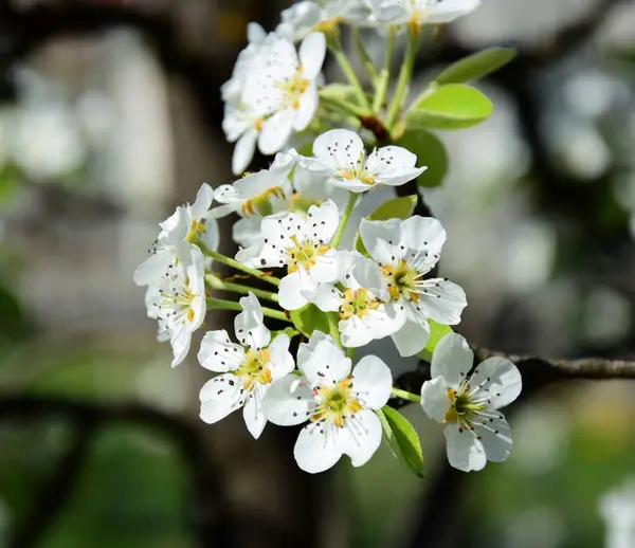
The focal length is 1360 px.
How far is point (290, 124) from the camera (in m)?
0.352
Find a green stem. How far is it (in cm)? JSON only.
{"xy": [402, 81], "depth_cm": 35.8}
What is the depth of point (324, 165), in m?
0.311
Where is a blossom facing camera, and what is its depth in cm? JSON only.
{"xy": [242, 367], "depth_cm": 31.8}
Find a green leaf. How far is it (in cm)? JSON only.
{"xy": [450, 108], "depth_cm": 34.8}
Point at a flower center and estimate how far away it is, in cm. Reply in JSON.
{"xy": [336, 403], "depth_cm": 30.9}
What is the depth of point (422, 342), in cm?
30.7
